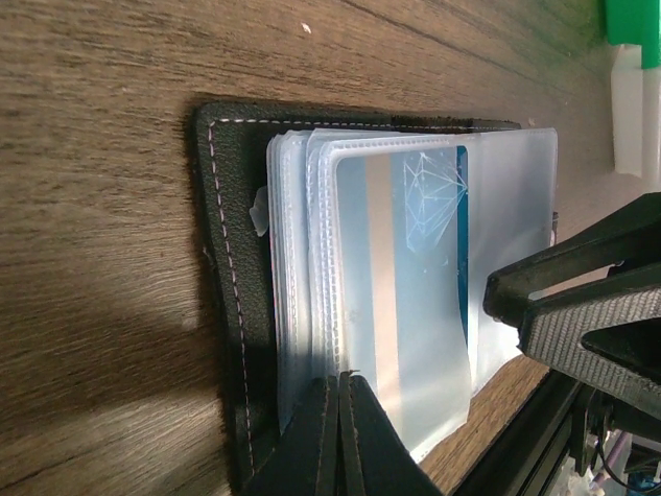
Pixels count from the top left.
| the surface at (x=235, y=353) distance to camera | 8.2 centimeters |
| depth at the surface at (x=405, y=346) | 11.0 centimeters |
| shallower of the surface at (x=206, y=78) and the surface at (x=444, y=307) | the surface at (x=206, y=78) |
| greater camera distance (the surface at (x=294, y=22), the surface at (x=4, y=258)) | the surface at (x=294, y=22) |
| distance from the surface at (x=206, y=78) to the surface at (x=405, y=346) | 8.0 centimeters |
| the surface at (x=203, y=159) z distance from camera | 7.4 centimeters |
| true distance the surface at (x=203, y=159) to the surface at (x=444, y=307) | 8.2 centimeters |
